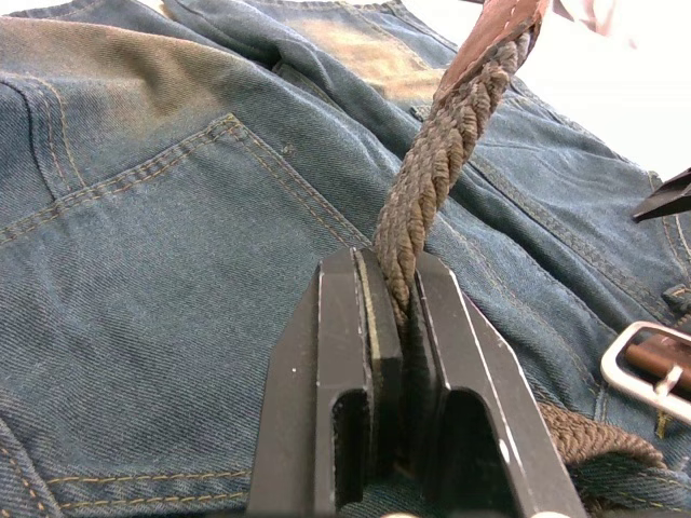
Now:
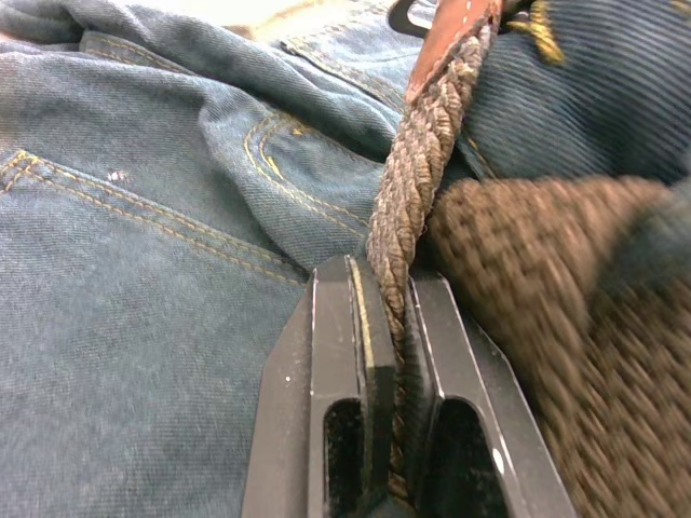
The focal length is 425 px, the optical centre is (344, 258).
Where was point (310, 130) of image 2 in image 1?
hidden
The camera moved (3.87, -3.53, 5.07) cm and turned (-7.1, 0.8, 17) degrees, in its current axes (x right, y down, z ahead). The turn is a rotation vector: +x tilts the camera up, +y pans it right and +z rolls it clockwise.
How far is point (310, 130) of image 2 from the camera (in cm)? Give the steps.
Same point in image 1: hidden, so can't triangulate
Depth by eye ≈ 18.8 cm
